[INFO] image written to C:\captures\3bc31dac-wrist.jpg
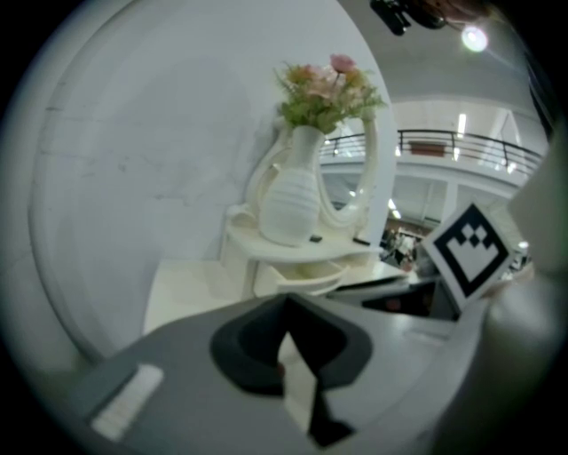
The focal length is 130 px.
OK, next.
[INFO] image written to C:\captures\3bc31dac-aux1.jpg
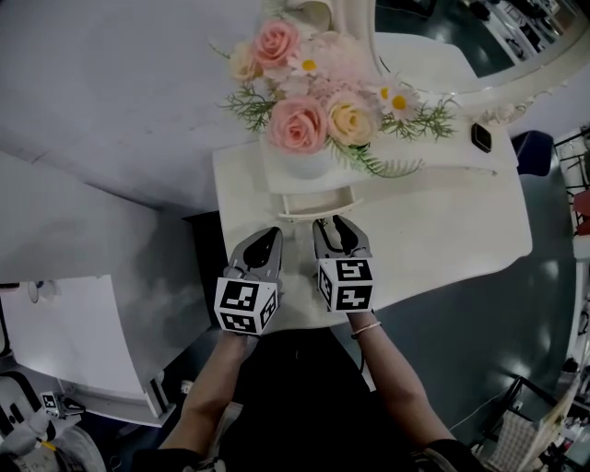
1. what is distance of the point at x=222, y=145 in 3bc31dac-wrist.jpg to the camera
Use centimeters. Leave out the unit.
22.6
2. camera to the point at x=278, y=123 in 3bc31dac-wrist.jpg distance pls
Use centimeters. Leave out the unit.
26.6
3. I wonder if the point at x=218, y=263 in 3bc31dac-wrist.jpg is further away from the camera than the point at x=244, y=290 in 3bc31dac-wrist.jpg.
yes
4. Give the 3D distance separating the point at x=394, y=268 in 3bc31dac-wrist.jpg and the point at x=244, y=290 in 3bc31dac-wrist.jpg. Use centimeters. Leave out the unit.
77.1
